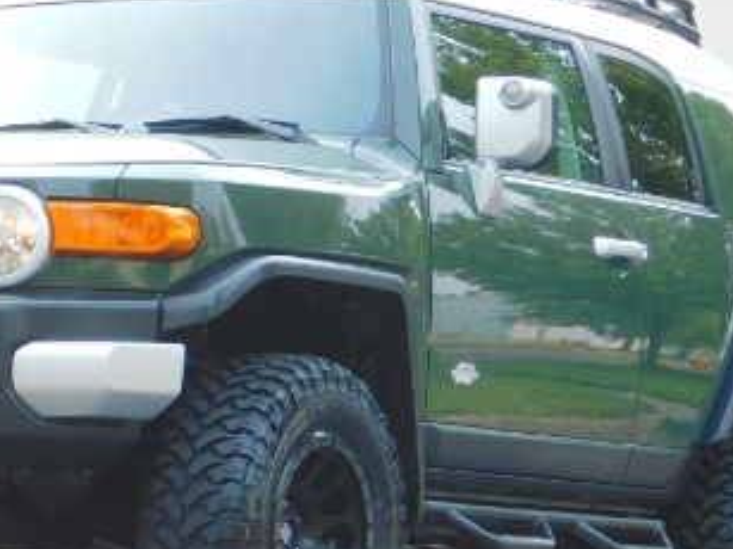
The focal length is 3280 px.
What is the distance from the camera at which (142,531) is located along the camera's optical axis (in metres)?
7.84

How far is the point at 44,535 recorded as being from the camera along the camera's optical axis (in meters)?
8.23

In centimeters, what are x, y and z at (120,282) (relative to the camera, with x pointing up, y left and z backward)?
(-2, 59, -779)

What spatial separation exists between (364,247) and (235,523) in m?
0.97

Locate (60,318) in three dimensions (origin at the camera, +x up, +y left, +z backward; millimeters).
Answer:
(-104, 724, -7747)

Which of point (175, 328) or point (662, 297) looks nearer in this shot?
point (175, 328)

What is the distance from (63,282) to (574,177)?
2274mm

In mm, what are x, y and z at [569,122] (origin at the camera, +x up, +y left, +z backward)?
(448, -599, -9737)

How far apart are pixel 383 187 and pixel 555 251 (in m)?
0.92

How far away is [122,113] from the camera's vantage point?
29.6ft

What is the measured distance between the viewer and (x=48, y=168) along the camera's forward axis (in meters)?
7.91

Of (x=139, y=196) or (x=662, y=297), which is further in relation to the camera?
(x=662, y=297)

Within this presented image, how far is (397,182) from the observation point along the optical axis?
28.2 ft

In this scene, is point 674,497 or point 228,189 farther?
point 674,497

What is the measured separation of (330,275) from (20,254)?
2.71 ft

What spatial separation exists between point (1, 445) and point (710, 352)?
303 centimetres

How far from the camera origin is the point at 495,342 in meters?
8.99

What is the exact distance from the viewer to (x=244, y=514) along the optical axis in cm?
772

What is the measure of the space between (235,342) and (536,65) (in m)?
1.76

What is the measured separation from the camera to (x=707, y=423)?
10.1 m

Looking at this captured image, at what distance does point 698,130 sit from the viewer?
1049cm
